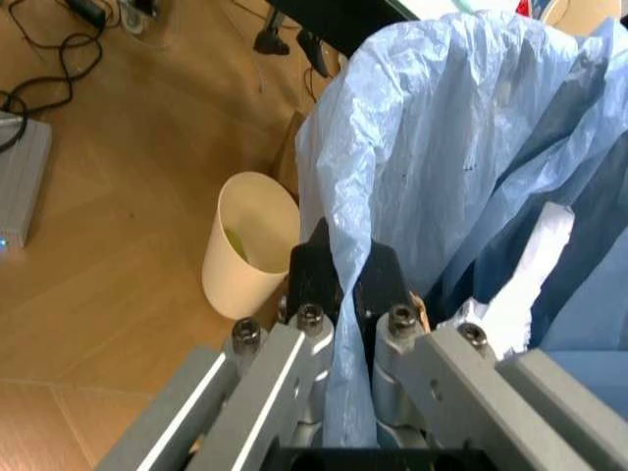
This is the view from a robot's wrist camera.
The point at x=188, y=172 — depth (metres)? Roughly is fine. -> approx. 1.00 metres
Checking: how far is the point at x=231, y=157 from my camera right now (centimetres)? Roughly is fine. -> approx. 112 centimetres
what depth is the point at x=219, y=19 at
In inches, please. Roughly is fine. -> approx. 57 inches
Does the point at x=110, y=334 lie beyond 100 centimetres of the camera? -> no
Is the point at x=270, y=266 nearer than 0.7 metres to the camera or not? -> no
